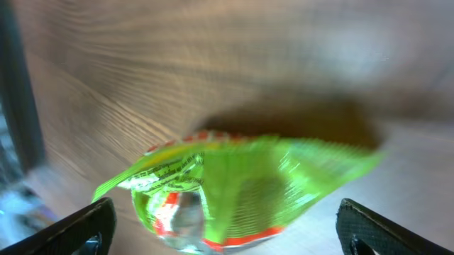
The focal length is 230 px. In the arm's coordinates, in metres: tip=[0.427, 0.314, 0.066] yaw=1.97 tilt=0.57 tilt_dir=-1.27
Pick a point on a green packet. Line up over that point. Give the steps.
Green packet: pixel (256, 179)
Spot straight below the gripper: (275, 156)
Gap right in the picture ≈ -0.007 m
Gap up in the picture ≈ -0.013 m
Picture right, in the arm's axes = (cos(yaw), sin(yaw)) = (cos(1.97), sin(1.97)) = (-0.389, 0.921)
Picture up, in the arm's axes = (-sin(yaw), cos(yaw)) = (-0.921, -0.389)
Move = gap right × picture right + gap up × picture up = -0.007 × (-0.389, 0.921) + (-0.013) × (-0.921, -0.389) = (0.015, -0.001) m
Goal = tip + move = (0.427, 0.314) + (0.015, -0.001) = (0.442, 0.313) m
Length of the move = √(0.015² + (-0.001)²) = 0.015 m
Lined up to begin with (within 0.02 m)? 0.015 < 0.02, so yes
